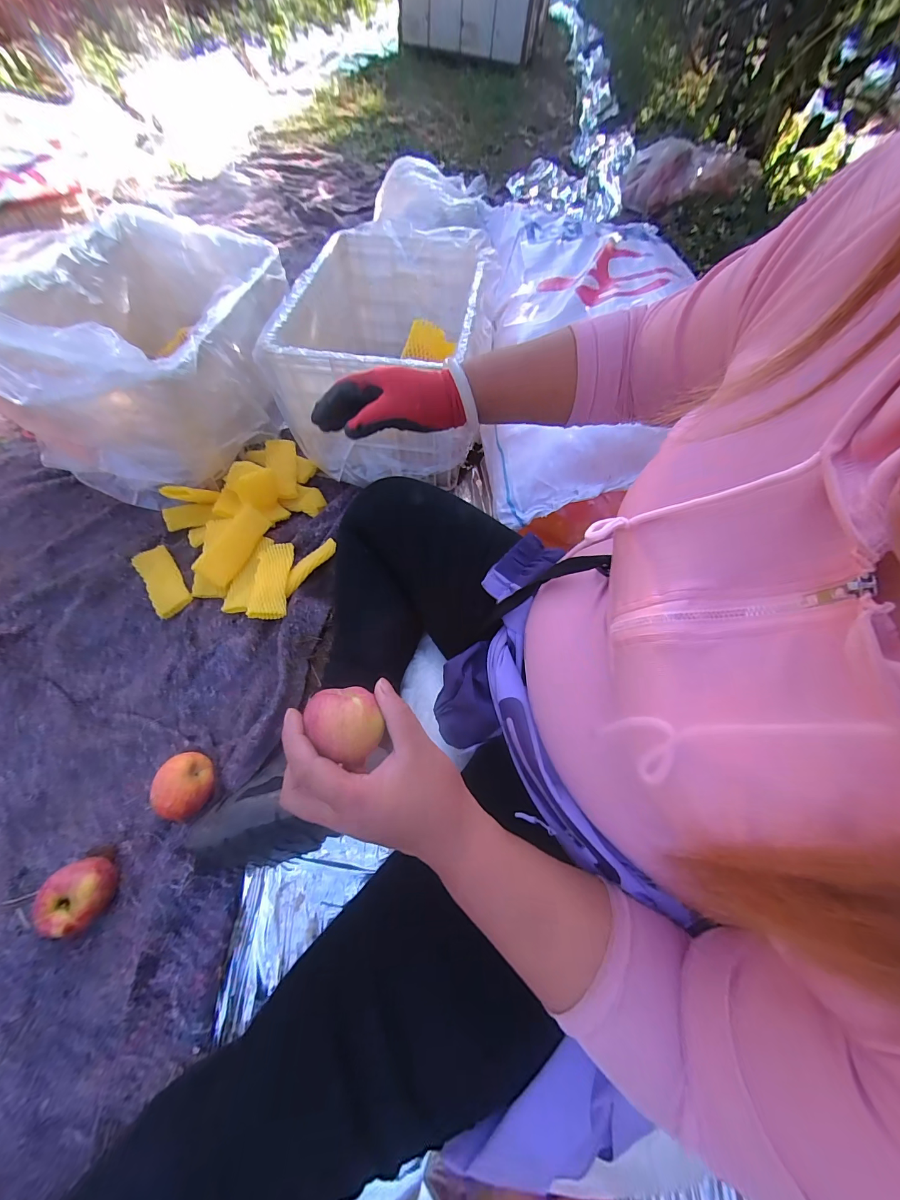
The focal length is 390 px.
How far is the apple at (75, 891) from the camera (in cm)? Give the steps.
Edges: (37, 932), (114, 860)
Physical size ≈ 13.0 cm
Apparent size = √((114 − 37)² + (932 − 860)²) = 105 px
Depth = focal length × physical size / apparent size = 390 × 13.0 / 105 = 48.3 cm
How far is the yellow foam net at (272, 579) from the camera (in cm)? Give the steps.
Edges: (278, 543), (264, 619)
Physical size ≈ 13.4 cm
Apparent size = √((278 − 264)² + (619 − 543)²) = 77 px
Depth = focal length × physical size / apparent size = 390 × 13.4 / 77 = 67.9 cm
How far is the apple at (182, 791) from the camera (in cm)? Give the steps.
Edges: (182, 752), (182, 821)
Physical size ≈ 9.6 cm
Apparent size = 821 − 752 = 69 px
Depth = focal length × physical size / apparent size = 390 × 9.6 / 69 = 54.3 cm
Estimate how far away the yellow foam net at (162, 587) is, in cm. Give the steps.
Edges: (147, 550), (178, 614)
Physical size ≈ 12.7 cm
Apparent size = √((178 − 147)² + (614 − 550)²) = 71 px
Depth = focal length × physical size / apparent size = 390 × 12.7 / 71 = 69.8 cm
